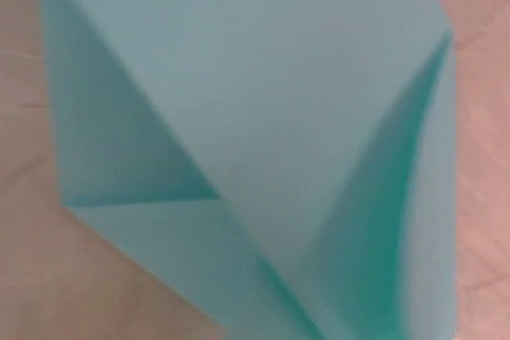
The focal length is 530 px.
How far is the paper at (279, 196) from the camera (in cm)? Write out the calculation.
Real size ~ 10.2 cm
Opposite edges: (63, 196), (454, 196)
Size in pixels = 454 - 63 = 391 px
Depth = focal length * real size / size in pixels = 530 * 10.2 / 391 = 13.8 cm
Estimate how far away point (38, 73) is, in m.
0.12
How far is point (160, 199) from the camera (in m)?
0.12
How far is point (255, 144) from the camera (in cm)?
12.8
